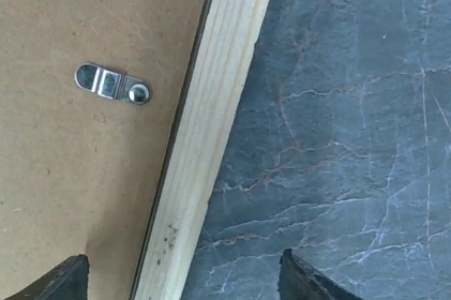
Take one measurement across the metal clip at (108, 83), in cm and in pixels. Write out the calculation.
Actual size: about 2.3 cm
Opposite edges: (75, 72), (149, 97)
Size in the image = sqrt((149 - 75)^2 + (97 - 72)^2) = 78 px
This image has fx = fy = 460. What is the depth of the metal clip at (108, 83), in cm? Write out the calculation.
Distance = focal length * actual size / size in the image = 460 * 2.3 / 78 = 13.6 cm
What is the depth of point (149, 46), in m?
0.14
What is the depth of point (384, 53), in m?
0.15
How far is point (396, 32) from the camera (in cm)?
14.7
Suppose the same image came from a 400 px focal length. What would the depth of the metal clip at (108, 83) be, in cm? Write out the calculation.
Distance = focal length * actual size / size in the image = 400 * 2.3 / 78 = 11.8 cm
